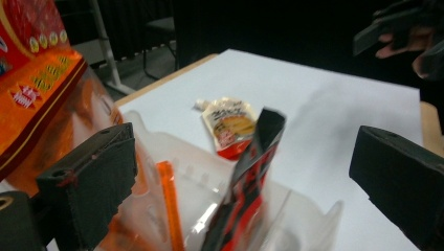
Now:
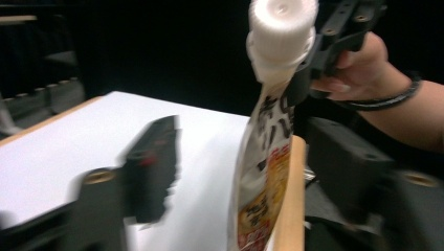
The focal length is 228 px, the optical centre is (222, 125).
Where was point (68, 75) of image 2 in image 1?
[160, 42]
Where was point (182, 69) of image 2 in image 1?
[274, 35]
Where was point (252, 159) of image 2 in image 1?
moved
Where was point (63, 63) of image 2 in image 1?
[160, 29]
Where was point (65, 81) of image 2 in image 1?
[155, 47]
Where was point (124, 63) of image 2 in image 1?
[215, 29]
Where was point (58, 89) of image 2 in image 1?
[149, 54]
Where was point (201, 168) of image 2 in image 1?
[333, 120]
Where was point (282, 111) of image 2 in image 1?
moved
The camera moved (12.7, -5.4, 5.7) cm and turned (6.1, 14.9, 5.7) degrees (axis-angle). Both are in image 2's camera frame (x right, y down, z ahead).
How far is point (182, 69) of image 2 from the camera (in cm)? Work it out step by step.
Match in image 1: (274, 35)
Lens distortion: small
With the camera's turn undone = (274, 35) rotated by (-6.1, -14.9, -5.7) degrees = (206, 62)
Parallax in x = 206 - 182 = 24 px
Pixels from centre = 206 - 222 = -16 px
Depth = (focal length * move right - pixels from centre * move ahead) / parallax = (228 * 12.7 - (-16) * 5.7) / 24 = (2895.6 - (-91.2)) / 24 = 2986.8 / 24 = 124.5 cm
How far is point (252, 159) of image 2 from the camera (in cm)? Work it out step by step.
Match in image 1: it moved, so can't triangulate
Depth ~ 10.3 cm
